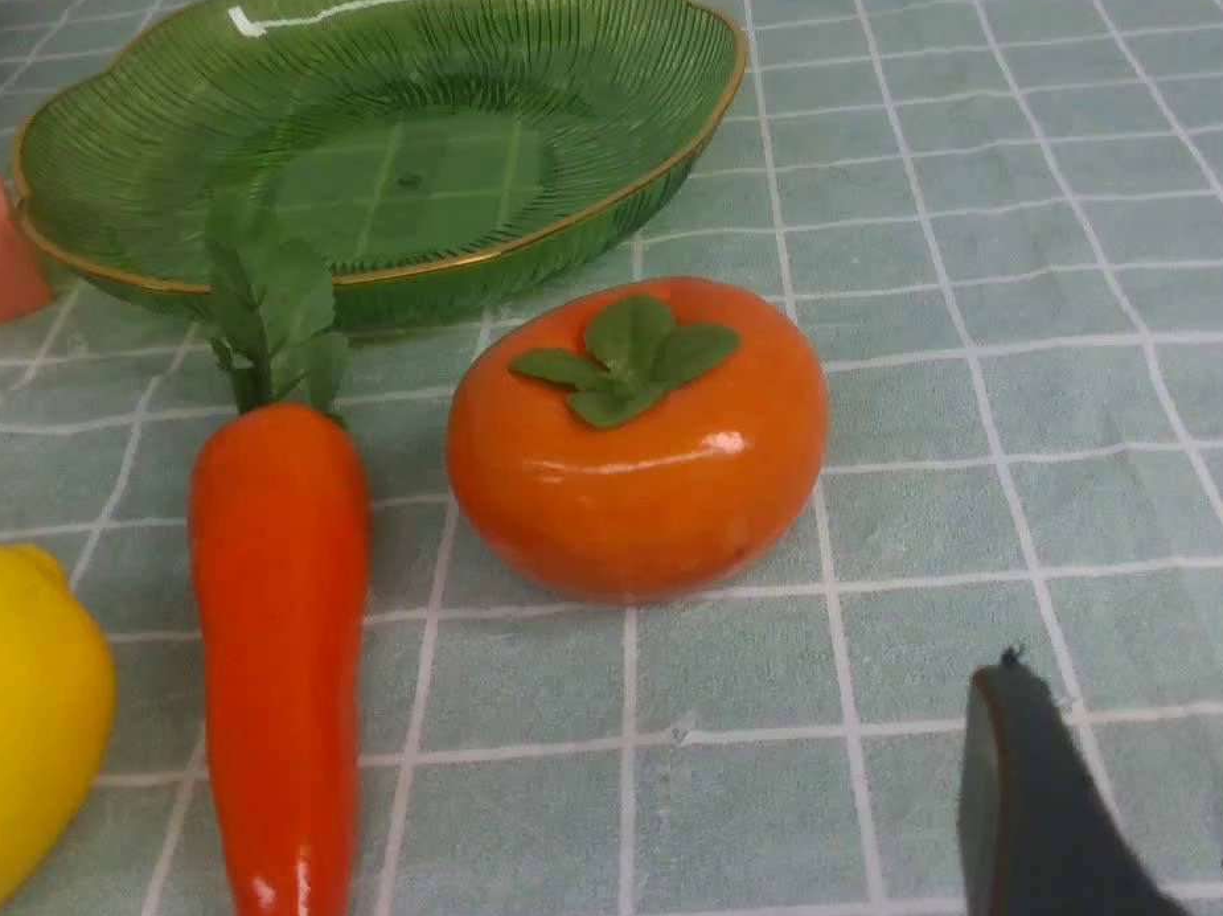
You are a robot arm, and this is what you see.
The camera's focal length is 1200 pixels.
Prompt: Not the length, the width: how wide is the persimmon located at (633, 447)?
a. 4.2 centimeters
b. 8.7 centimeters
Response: b

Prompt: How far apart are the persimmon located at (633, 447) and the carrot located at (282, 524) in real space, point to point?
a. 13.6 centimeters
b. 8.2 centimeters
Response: b

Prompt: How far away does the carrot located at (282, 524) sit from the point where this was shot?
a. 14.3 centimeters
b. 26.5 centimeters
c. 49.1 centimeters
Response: b

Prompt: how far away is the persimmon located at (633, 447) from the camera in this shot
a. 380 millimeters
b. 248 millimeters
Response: b

